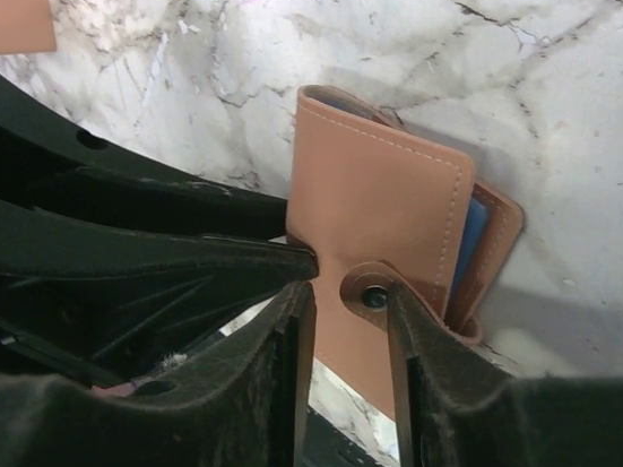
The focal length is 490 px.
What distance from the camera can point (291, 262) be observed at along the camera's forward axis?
17.4 centimetres

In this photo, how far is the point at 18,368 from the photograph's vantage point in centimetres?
15.9

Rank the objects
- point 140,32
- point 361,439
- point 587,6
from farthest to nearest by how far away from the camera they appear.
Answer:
point 140,32, point 361,439, point 587,6

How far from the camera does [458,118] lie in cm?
13.4

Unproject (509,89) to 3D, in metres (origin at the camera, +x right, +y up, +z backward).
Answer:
(0.051, 0.037, -0.120)

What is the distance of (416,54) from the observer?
139 millimetres

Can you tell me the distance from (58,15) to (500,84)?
13.43 inches

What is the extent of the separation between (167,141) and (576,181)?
0.743ft

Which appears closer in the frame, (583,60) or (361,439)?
(583,60)

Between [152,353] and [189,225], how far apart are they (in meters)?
0.048

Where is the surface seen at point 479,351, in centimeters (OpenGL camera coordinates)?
(5.5, -3.8, -15.4)

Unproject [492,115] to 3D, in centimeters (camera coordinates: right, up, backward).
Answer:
(4.8, 3.1, -12.6)

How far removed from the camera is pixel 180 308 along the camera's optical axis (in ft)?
0.580

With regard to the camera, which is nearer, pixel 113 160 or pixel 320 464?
pixel 113 160

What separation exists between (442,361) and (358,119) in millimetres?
82

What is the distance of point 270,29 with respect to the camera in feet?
0.608

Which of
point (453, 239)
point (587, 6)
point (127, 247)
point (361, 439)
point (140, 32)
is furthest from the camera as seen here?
point (140, 32)

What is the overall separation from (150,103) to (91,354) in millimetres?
164

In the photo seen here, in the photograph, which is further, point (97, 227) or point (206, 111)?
point (206, 111)

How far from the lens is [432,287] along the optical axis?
0.458ft

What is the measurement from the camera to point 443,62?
0.132 metres

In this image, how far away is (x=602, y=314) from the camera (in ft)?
0.389

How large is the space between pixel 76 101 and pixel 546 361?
14.66 inches
